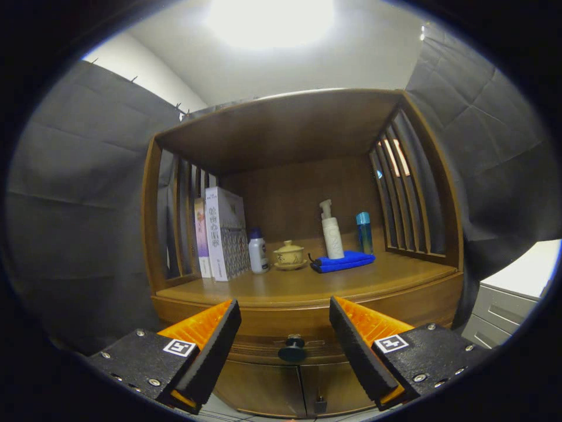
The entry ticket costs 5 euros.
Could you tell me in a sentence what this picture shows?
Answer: A gripper with black and orange fingers faces a brown wooden cabinet holding books, bottles, a lidded cup and a blue cloth.
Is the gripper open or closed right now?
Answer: It's open.
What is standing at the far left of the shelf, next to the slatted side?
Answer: Those are books standing upright.
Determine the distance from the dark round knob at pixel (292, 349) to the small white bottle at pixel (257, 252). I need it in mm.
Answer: 297 mm.
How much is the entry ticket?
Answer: The entry ticket costs 5 euros.
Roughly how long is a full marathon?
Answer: A full marathon is about 42.2 kilometres long.
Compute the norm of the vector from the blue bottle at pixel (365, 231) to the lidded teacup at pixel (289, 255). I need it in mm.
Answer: 208 mm.
